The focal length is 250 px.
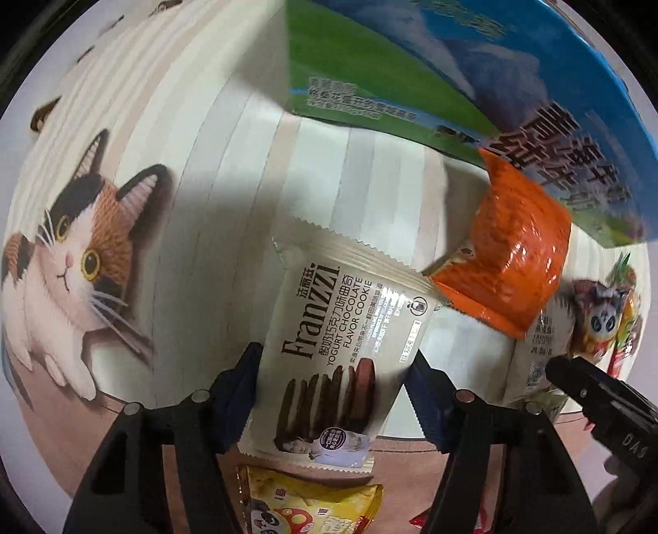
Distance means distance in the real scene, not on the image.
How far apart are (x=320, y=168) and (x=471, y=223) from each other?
0.084 metres

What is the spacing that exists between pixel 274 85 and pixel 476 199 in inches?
4.91

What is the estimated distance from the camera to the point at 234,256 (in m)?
0.100

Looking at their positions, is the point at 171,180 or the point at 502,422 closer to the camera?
the point at 502,422

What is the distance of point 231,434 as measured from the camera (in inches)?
2.76

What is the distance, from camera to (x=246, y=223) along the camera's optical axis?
0.100m

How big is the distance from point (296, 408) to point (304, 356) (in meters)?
0.025

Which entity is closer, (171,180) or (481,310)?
(171,180)

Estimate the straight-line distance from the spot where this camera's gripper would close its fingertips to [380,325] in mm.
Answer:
41

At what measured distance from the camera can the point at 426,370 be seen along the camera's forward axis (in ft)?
0.315

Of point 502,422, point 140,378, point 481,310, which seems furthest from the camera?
point 481,310

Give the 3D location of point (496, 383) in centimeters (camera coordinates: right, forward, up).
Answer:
(10.2, 12.0, -6.4)

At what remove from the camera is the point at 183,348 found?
0.310 ft

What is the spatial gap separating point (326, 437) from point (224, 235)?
0.327 feet

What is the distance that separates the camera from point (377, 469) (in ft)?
0.373

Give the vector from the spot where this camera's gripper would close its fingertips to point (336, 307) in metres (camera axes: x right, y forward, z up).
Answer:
(0.003, -0.035, 0.024)

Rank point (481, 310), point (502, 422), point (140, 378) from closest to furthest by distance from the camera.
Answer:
point (502, 422)
point (140, 378)
point (481, 310)

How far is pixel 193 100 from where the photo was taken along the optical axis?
0.297 feet

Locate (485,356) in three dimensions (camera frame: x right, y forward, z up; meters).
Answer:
(0.087, 0.117, -0.043)

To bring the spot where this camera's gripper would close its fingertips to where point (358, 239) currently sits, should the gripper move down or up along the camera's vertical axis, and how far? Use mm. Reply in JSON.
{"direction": "up", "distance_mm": 52}

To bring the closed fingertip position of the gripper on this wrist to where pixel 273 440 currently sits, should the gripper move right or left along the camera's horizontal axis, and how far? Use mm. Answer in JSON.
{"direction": "left", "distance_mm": 26}

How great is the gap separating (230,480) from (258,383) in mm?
83

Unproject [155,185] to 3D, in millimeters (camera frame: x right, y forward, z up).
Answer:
(-80, 89, 43)

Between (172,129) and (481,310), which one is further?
(481,310)

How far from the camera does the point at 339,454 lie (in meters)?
0.102

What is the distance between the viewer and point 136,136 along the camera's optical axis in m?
0.086

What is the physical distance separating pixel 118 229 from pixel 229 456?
5.12 inches
